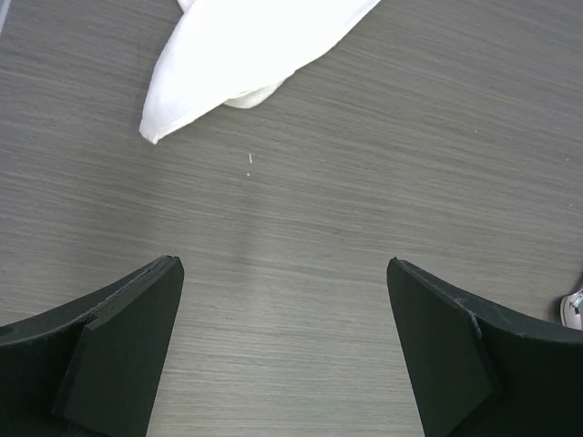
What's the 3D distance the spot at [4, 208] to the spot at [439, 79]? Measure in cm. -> It comes to 48.6 centimeters.
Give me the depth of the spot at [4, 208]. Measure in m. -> Maybe 0.305 meters.
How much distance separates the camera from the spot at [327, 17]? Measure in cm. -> It's roughly 41.2 centimeters from the lens.
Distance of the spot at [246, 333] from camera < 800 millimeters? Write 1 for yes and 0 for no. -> 1
